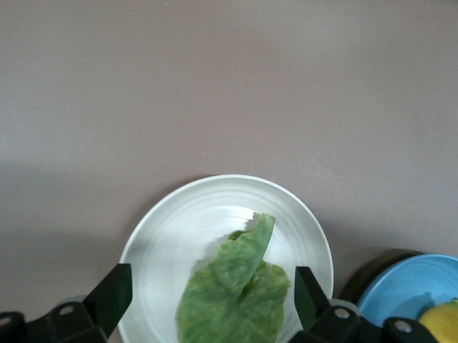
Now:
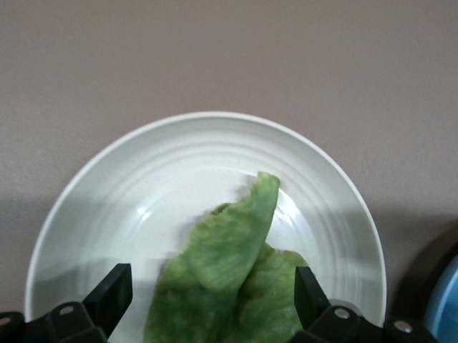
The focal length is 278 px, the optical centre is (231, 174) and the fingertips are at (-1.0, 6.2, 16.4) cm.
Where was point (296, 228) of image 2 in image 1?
[281, 249]
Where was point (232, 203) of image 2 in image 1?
[242, 231]
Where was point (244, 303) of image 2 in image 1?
[244, 295]
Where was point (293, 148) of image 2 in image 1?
[286, 199]
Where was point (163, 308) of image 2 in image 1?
[192, 295]
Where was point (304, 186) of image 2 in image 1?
[289, 222]
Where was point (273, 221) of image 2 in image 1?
[268, 245]
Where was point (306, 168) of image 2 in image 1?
[292, 212]
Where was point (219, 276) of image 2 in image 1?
[232, 279]
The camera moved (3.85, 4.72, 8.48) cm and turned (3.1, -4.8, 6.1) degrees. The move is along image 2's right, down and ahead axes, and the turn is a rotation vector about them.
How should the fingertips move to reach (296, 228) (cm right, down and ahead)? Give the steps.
Match in image 1: (281, 249)
Lens distortion: small
Without the rotation = (281, 249) rotated by (-3.1, 4.8, -6.1) degrees = (315, 260)
Disparity in y = 260 − 228 = 32 px
Pixels from centre = 260 − 174 = 86 px
Depth = (focal length × move down − pixels from centre × move ahead) / disparity = (278 × 4.72 − 86 × 8.48) / 32 = (1312.16 − 729.28) / 32 = 582.88 / 32 = 18.2 cm
Right of the camera = (x − centre x) × depth / focal length = (296 − 231) × 18.2 / 278 = 4.3 cm
Down from the camera = (y − centre y) × depth / focal length = (228 − 174) × 18.2 / 278 = 3.5 cm
Offset = (right, down, depth) − fingertips = (4.3, 3.5, 18.2) − (-1.0, 6.2, 16.4) = (5.3, -2.7, 1.8) cm
Between the fingers? no
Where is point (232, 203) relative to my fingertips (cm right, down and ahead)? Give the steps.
Match in image 1: (242, 231)
Lens distortion: small
Without the rotation = (242, 231) rotated by (-3.1, 4.8, -6.1) degrees = (273, 245)
Disparity in y = 245 − 203 = 42 px
Pixels from centre = 245 − 174 = 71 px
Depth = (focal length × move down − pixels from centre × move ahead) / disparity = (278 × 4.72 − 71 × 8.48) / 42 = (1312.16 − 602.08) / 42 = 710.08 / 42 = 16.9 cm
Right of the camera = (x − centre x) × depth / focal length = (232 − 231) × 16.9 / 278 = 0.1 cm
Down from the camera = (y − centre y) × depth / focal length = (203 − 174) × 16.9 / 278 = 1.8 cm
Offset = (right, down, depth) − fingertips = (0.1, 1.8, 16.9) − (-1.0, 6.2, 16.4) = (1.1, -4.4, 0.5) cm
Between the fingers? no
